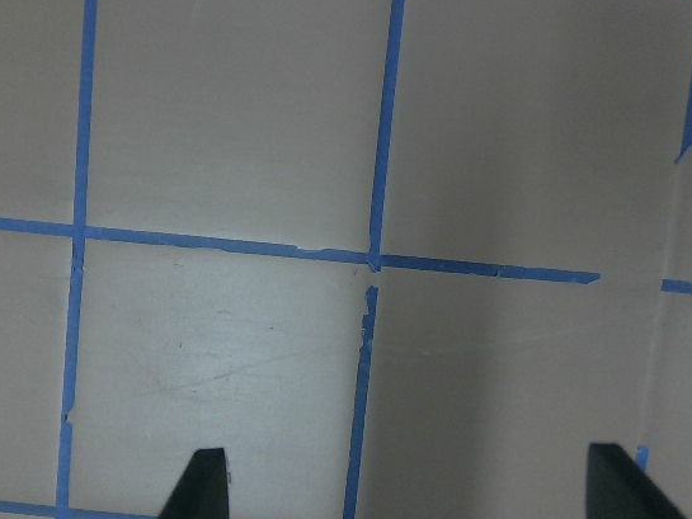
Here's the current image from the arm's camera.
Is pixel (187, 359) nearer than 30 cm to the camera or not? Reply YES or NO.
NO

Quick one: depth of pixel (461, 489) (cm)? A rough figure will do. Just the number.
50

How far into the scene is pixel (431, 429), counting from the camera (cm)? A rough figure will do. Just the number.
49

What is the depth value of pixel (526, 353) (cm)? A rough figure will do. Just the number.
48

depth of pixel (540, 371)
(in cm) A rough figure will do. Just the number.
49

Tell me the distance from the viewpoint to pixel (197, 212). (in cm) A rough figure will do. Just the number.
48

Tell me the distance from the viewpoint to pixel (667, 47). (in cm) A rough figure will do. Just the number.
46

